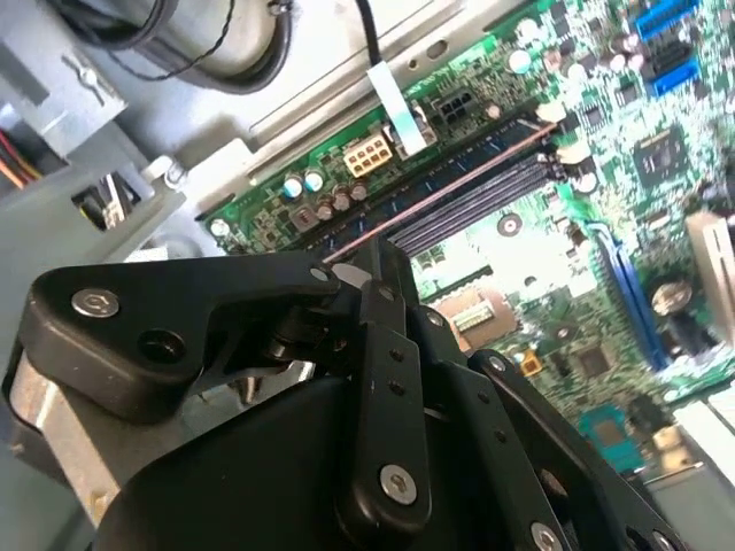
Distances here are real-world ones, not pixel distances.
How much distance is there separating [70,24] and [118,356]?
5.16 inches

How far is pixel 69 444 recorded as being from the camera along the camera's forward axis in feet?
0.210

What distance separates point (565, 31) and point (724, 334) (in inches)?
7.38

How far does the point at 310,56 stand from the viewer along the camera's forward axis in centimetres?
19.6

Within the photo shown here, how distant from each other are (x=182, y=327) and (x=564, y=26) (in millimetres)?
186

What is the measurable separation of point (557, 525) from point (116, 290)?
0.255ft

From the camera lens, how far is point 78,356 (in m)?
0.063

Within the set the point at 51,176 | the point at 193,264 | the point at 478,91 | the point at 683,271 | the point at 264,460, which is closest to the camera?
the point at 264,460

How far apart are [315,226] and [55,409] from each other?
0.152 meters

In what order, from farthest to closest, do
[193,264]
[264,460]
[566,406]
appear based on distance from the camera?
[566,406], [193,264], [264,460]

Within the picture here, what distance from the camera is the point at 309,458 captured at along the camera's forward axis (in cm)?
6.9

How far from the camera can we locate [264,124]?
0.208 m

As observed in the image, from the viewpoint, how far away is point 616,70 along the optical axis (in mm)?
187

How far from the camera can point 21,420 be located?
0.234ft

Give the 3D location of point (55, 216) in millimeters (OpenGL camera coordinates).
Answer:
(-100, 19, -144)

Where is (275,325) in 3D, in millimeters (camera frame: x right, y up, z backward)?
(-21, -12, -106)

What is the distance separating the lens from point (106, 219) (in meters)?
0.184

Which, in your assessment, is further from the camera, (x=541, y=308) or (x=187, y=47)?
(x=541, y=308)

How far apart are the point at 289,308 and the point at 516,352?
18.4cm

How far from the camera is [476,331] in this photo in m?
0.248

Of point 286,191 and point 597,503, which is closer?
point 597,503

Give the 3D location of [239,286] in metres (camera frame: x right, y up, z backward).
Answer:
(-0.026, -0.002, -0.092)

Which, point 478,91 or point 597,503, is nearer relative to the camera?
point 597,503
